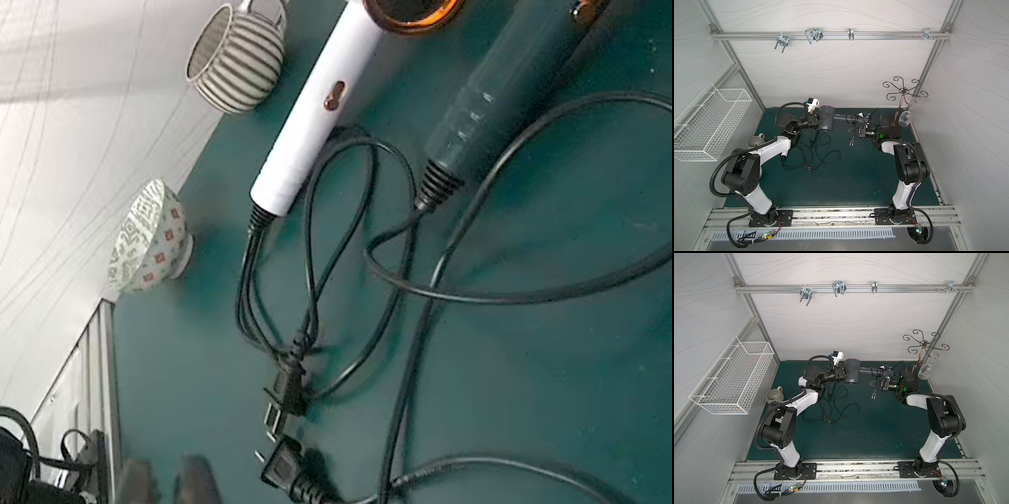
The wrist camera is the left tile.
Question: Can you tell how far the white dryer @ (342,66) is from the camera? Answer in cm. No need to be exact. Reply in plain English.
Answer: The range from the camera to the white dryer @ (342,66) is 49 centimetres.

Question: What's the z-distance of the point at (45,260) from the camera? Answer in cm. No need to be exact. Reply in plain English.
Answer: The point at (45,260) is at a depth of 80 centimetres.

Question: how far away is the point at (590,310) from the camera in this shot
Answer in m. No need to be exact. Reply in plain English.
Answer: The point at (590,310) is at a depth of 0.31 metres.

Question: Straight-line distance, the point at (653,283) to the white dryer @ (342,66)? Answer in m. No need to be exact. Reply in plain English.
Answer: The point at (653,283) and the white dryer @ (342,66) are 0.27 metres apart.

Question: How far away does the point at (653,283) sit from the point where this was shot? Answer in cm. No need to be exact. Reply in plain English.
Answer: The z-distance from the camera to the point at (653,283) is 30 centimetres.

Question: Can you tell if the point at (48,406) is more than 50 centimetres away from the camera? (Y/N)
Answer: Y.

